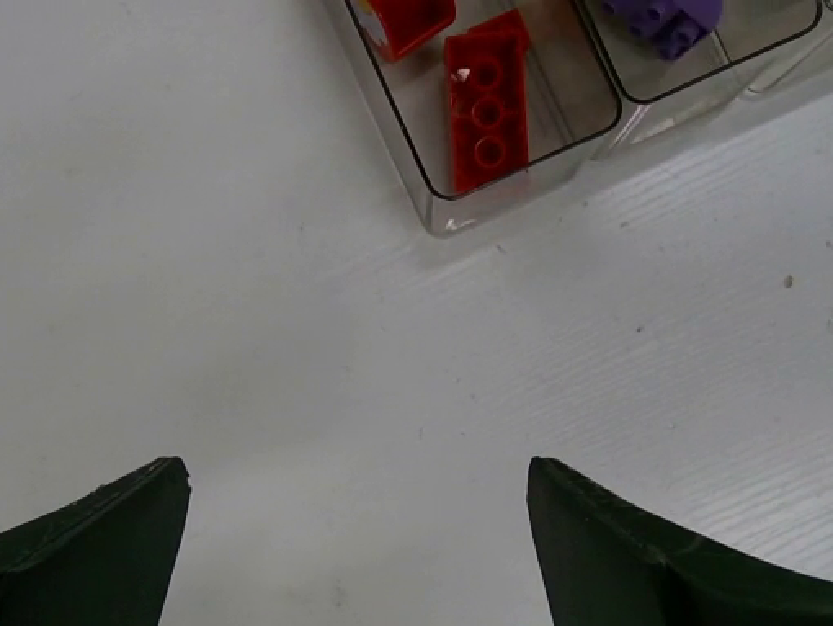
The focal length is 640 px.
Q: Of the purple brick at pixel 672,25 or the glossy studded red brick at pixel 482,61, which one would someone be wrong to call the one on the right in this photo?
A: the glossy studded red brick
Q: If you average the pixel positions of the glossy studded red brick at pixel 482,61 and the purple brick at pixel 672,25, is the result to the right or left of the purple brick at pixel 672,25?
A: left
